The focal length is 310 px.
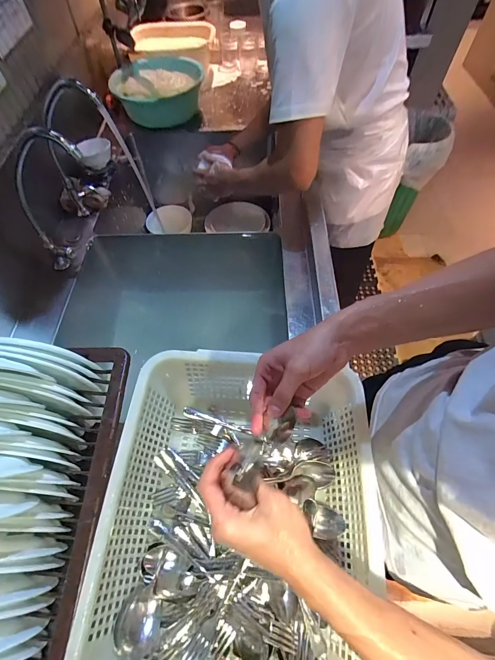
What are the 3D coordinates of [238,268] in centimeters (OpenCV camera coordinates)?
(-2.9, -17.1, 89.9)

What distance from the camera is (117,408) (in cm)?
46.1

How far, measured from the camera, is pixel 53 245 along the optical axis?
2.429 ft

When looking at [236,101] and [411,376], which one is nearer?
[411,376]

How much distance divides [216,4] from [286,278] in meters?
1.529

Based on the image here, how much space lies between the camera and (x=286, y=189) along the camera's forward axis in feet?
2.545

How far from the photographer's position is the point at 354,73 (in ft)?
2.116

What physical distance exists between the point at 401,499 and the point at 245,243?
668mm

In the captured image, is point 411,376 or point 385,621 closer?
point 385,621

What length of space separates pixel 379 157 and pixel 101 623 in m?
1.028

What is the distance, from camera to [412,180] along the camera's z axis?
1.732 m

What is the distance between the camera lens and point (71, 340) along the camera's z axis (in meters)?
0.911

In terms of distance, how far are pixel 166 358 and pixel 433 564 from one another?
0.437 metres

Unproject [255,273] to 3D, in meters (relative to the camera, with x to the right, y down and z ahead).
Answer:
(0.020, -0.155, 0.897)

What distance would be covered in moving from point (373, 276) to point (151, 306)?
1.326 metres

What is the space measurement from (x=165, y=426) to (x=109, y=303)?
54.5 cm

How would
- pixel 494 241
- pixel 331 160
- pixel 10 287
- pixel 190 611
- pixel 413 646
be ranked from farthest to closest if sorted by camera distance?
pixel 494 241
pixel 331 160
pixel 10 287
pixel 190 611
pixel 413 646

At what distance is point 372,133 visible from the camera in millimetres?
775

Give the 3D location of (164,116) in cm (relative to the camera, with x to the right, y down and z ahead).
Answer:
(-28.9, -73.2, 112.6)

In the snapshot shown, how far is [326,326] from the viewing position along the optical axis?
359mm

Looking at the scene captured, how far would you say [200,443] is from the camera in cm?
54.2

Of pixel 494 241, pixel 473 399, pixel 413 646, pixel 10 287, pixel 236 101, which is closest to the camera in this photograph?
pixel 413 646

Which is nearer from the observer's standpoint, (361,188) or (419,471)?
(419,471)
